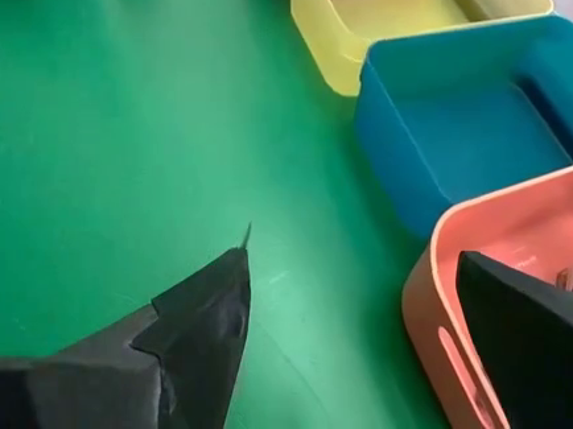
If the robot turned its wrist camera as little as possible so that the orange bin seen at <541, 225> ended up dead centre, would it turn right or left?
right

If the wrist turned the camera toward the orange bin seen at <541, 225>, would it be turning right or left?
right

